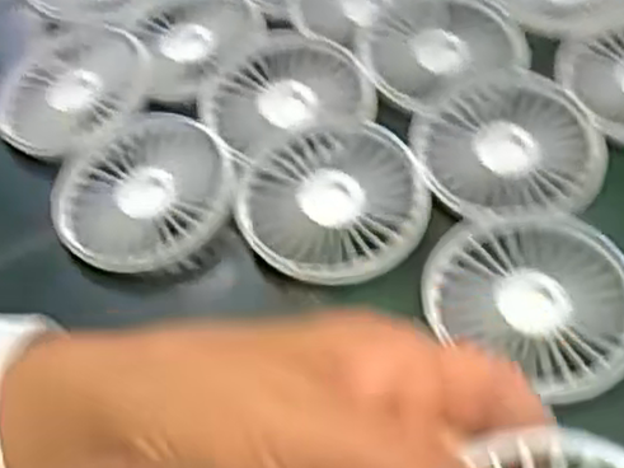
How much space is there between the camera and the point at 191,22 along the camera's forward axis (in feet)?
1.688

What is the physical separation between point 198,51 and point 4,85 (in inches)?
4.37

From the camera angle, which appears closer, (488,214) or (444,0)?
(488,214)

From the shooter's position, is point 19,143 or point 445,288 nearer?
point 445,288

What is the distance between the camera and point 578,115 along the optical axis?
0.424 metres

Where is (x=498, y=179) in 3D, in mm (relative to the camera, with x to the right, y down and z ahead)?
(89, -26, 421)

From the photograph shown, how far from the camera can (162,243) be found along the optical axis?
1.349ft

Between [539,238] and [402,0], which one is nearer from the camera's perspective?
[539,238]

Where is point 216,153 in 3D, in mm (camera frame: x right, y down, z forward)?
(-47, -40, 442)

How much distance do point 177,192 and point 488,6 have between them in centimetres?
19.7

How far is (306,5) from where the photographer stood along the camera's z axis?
0.501 metres

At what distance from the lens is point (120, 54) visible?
0.490 m

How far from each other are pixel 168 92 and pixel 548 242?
0.715 feet

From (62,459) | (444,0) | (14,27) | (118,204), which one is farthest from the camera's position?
(14,27)

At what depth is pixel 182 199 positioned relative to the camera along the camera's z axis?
431 mm

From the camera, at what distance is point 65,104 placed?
48.1cm

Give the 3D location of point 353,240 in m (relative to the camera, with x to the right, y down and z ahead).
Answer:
(0.019, 0.003, 0.404)

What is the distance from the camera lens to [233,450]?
23.4 centimetres

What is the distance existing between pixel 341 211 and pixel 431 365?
0.533ft

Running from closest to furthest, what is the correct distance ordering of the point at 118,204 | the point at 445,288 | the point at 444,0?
the point at 445,288, the point at 118,204, the point at 444,0

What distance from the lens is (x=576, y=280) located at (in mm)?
374

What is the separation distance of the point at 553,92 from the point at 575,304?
11.9cm

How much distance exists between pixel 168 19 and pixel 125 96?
6.5cm
